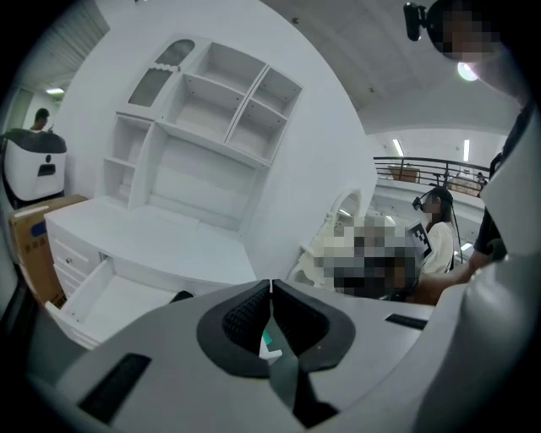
(1) Estimate the distance from the camera to pixel [226, 178]. (in meters)
Solution: 0.85 metres
(2) quick q: pixel [193, 238] under 0.3 metres from the cam?
Solution: nope
(3) Pixel [262, 204] — depth? (in meters)
Solution: 1.00 metres
(4) From the camera, how far is pixel [219, 187]? (in meters)
Solution: 0.85 metres
